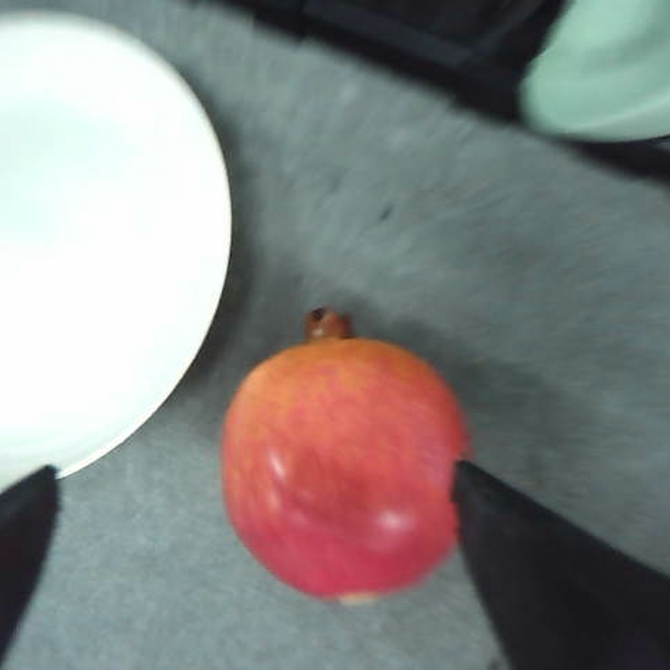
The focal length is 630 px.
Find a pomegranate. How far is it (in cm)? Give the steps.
Pixel: (345, 433)
Edge pixels: (282, 579), (409, 353)
Apparent size = √((409 − 282)² + (579 − 353)²) = 259 px
Physical size ≈ 7.5 cm
Depth = focal length × physical size ÷ apparent size = 630 × 7.5 ÷ 259 = 18.2 cm
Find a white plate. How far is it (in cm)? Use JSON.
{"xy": [16, 222], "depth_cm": 28.1}
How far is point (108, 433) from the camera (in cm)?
23.5
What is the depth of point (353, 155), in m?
0.259
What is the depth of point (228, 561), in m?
0.238
